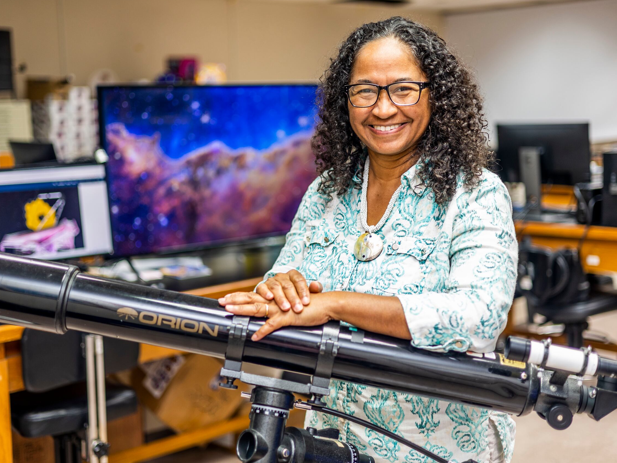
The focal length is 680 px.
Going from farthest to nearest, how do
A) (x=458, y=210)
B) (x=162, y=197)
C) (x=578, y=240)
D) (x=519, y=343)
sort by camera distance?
(x=578, y=240) → (x=162, y=197) → (x=458, y=210) → (x=519, y=343)

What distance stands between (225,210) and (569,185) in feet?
6.48

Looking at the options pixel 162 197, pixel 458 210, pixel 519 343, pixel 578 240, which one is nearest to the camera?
pixel 519 343

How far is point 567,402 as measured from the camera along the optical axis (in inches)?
34.5

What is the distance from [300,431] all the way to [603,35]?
7404 millimetres

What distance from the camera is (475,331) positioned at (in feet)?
2.98

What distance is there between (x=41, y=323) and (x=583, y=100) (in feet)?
24.6

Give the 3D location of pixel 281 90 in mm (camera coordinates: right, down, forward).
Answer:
(-119, -625, 3023)

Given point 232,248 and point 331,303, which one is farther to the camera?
point 232,248

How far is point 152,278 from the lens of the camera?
8.26 ft

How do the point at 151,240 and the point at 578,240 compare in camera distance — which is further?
the point at 578,240

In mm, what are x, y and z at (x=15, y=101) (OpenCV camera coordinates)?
(-1772, -788, 4109)

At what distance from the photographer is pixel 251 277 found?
2.69m

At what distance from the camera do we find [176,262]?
2823 millimetres

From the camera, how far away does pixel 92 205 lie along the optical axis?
7.94 ft

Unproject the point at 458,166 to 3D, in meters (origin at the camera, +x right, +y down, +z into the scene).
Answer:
(0.23, -0.10, 1.05)

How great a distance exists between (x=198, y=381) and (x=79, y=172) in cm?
103

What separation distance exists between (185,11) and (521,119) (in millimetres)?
4120

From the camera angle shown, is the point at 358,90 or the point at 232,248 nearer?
the point at 358,90

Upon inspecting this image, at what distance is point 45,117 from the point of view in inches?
188

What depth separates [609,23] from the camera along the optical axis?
282 inches

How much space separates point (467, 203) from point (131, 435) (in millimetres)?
2178

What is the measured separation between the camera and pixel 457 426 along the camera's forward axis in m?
1.05
